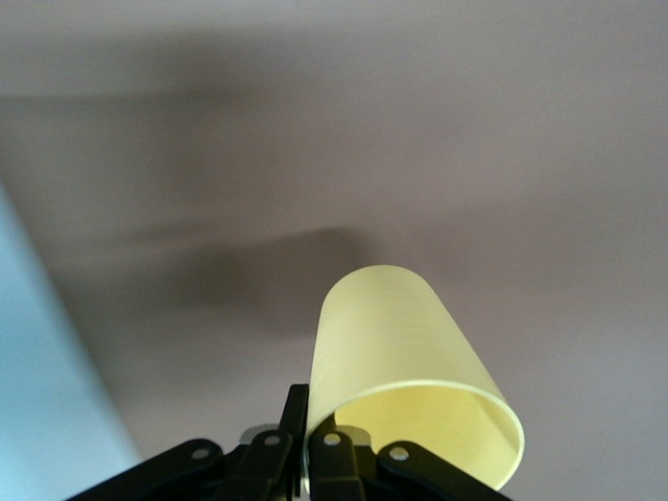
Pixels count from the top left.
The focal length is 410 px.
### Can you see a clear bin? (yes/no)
No

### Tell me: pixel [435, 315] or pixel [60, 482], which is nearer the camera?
Pixel [435, 315]

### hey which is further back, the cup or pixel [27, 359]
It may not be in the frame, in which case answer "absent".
Pixel [27, 359]

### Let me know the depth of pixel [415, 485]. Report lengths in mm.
Approx. 98 mm

